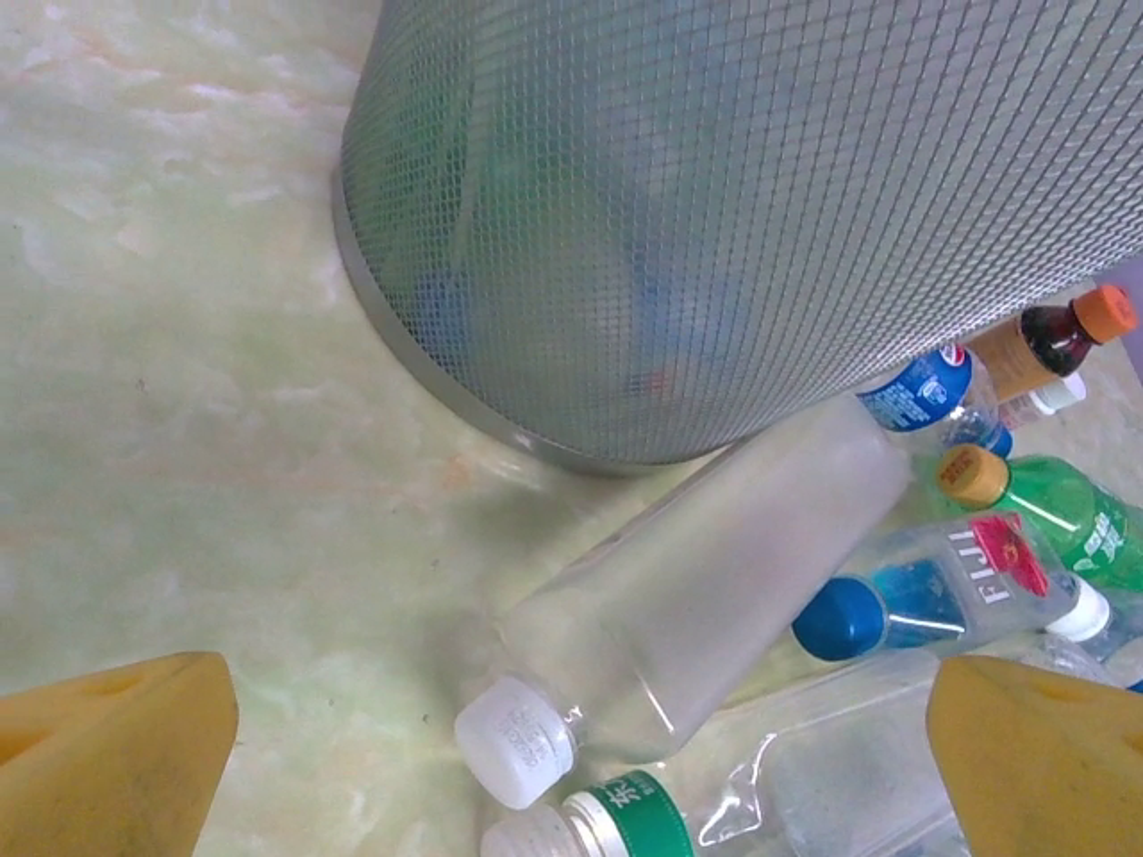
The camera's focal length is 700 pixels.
If something were placed exactly halfway between the green bottle at column 1084, row 522 and the white-labelled bottle at column 625, row 652, would it appear to the right of the green bottle at column 1084, row 522? Answer in JSON.
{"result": "no"}
To push the green bottle at column 1084, row 522 away from the white-labelled bottle at column 625, row 652, which side of the green bottle at column 1084, row 522 does my hand go on, left or right, from the camera's view? Answer in JSON.
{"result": "left"}
Does `assert z(the green bottle at column 1084, row 522) >= z(the white-labelled bottle at column 625, row 652)` pass, with z the distance along the camera's optical axis? Answer in JSON.
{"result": "yes"}
